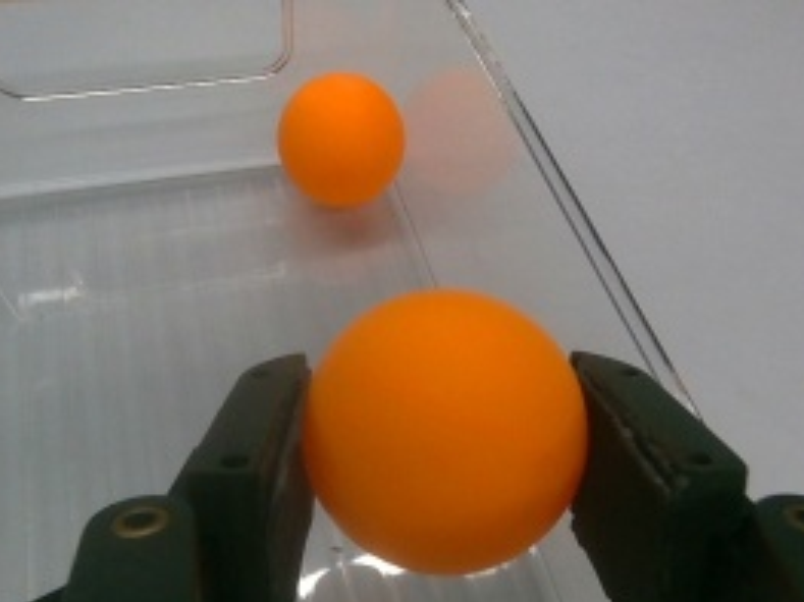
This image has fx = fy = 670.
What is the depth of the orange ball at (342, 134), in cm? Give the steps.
Physical size ≈ 3.9 cm
Opposite edges: (342, 74), (342, 206)
Size in the image = 206 − 74 = 132 px
Depth = focal length × physical size / size in the image = 670 × 3.9 / 132 = 19.8 cm
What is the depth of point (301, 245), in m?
0.222
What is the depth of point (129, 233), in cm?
21.8
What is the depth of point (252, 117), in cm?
25.1
